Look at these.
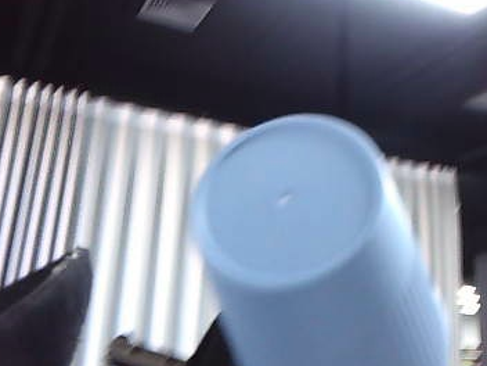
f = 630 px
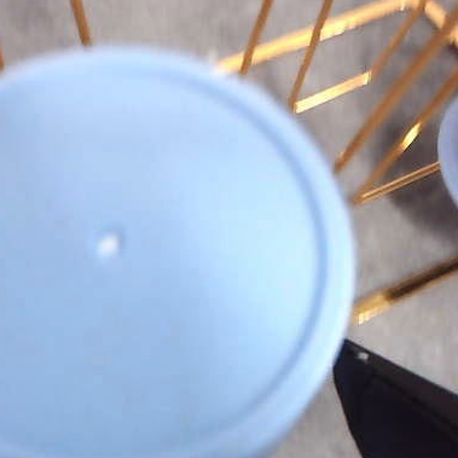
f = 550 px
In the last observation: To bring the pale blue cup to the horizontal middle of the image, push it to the right.
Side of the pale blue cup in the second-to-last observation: right.
